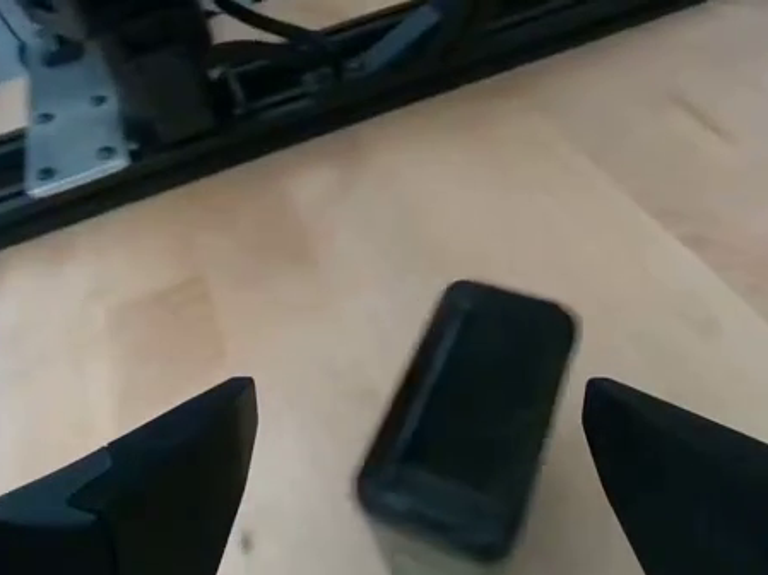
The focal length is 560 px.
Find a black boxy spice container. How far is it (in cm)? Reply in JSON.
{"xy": [471, 425], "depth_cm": 10.4}
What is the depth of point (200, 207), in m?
0.276
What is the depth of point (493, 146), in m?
0.277
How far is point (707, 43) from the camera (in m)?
0.307
